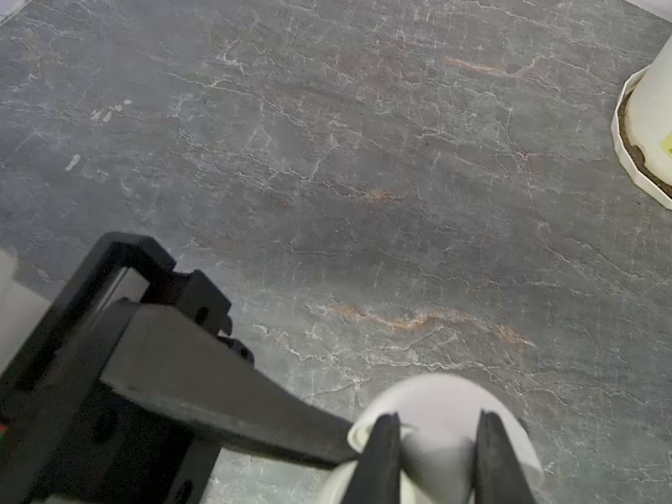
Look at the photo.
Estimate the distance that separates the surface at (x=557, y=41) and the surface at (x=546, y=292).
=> 27.2 centimeters
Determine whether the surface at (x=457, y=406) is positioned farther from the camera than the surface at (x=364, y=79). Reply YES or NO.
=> NO
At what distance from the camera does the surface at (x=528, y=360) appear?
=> 35.7 centimeters
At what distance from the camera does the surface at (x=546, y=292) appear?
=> 37.0 centimeters
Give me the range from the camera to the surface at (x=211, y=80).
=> 46.6 centimeters
